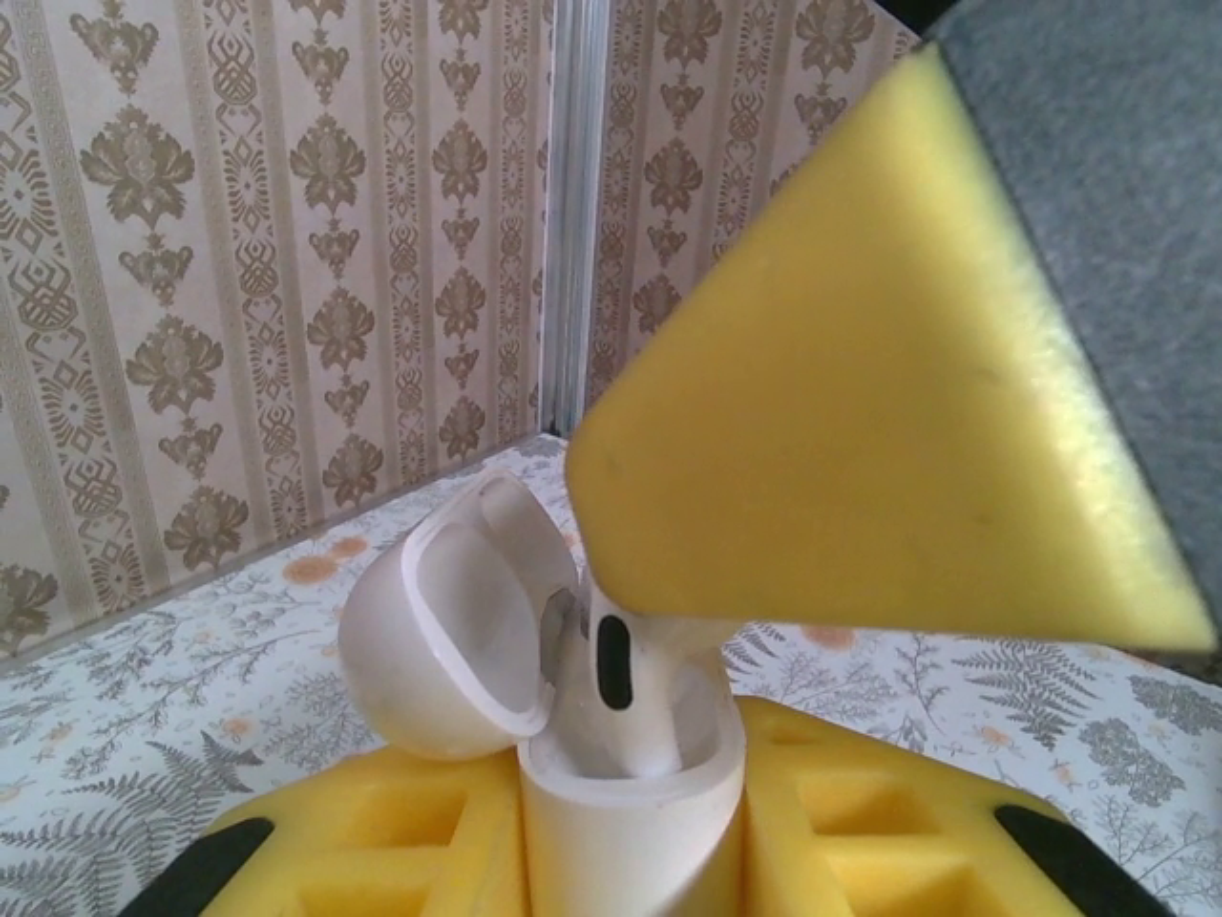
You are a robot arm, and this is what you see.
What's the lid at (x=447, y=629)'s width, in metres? Close to 0.020 m.
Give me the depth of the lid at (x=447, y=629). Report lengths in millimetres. It's roughly 62 mm from the lens.
